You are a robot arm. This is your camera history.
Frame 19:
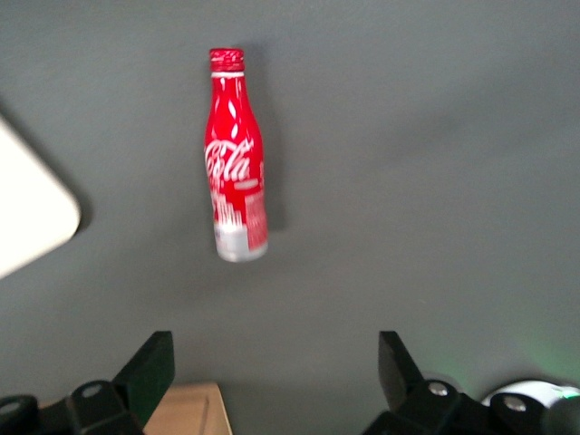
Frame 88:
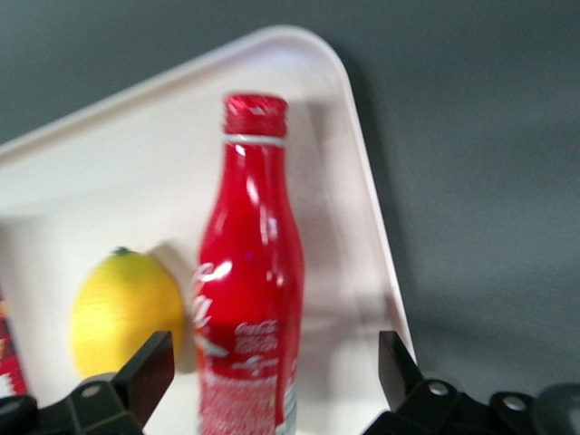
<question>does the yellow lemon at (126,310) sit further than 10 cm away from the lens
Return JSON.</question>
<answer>{"result": true}</answer>
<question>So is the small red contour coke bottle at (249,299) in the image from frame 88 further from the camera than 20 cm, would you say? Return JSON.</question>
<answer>{"result": false}</answer>
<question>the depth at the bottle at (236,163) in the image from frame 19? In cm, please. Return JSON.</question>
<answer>{"result_cm": 29.0}</answer>
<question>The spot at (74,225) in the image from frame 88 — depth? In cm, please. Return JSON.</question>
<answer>{"result_cm": 22.4}</answer>
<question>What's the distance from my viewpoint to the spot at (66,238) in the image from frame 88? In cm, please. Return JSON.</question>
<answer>{"result_cm": 22.8}</answer>
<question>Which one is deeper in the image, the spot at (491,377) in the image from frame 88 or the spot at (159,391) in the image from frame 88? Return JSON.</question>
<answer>{"result": "spot at (491,377) in the image from frame 88"}</answer>
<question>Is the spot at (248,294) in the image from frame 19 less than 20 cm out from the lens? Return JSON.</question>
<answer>{"result": false}</answer>
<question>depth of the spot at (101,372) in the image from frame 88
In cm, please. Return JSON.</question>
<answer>{"result_cm": 17.0}</answer>
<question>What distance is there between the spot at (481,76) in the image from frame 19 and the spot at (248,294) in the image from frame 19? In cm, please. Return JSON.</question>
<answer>{"result_cm": 32.9}</answer>
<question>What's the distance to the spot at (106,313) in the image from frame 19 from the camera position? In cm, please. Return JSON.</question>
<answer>{"result_cm": 39.5}</answer>
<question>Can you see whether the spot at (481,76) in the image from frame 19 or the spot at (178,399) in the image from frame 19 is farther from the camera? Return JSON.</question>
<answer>{"result": "spot at (178,399) in the image from frame 19"}</answer>
